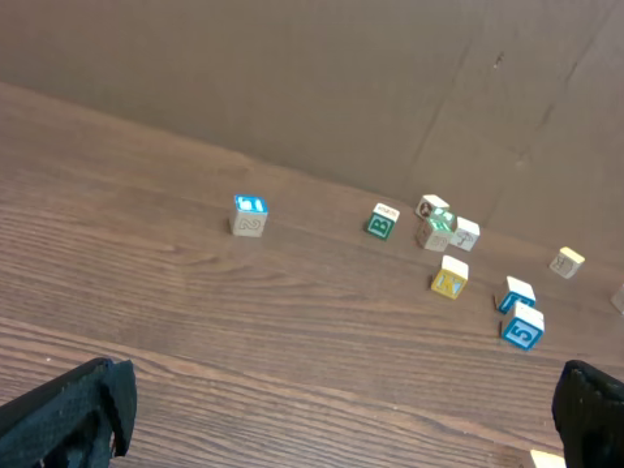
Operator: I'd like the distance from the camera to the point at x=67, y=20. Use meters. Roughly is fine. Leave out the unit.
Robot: 0.56
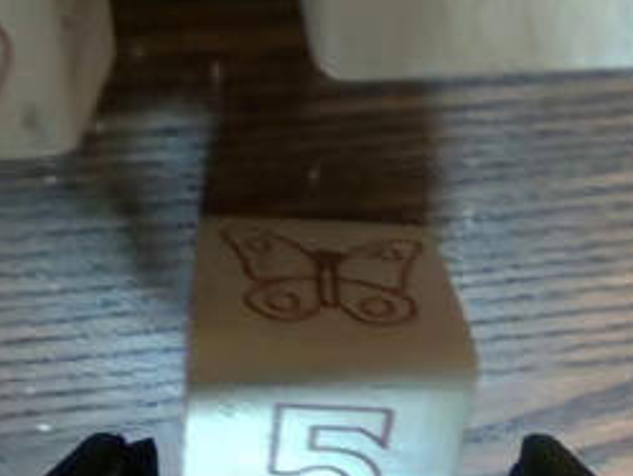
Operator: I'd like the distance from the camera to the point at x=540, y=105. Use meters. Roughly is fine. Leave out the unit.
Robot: 0.10
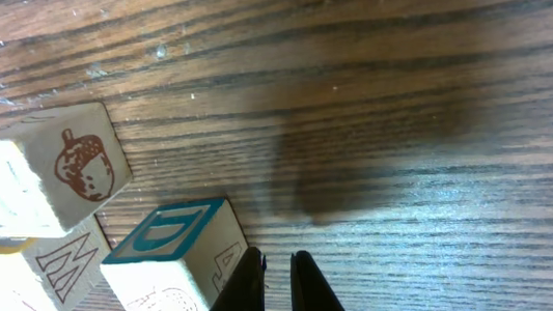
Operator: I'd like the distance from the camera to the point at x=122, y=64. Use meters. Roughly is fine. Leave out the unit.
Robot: 0.10
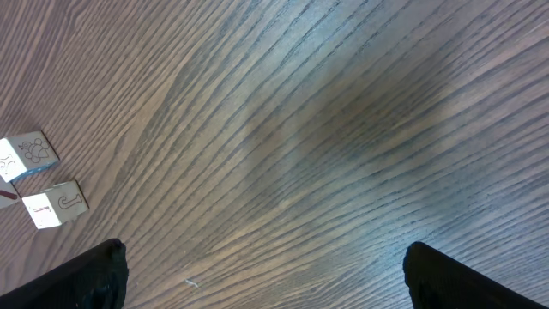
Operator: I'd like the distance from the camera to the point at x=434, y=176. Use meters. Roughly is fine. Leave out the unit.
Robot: 0.17
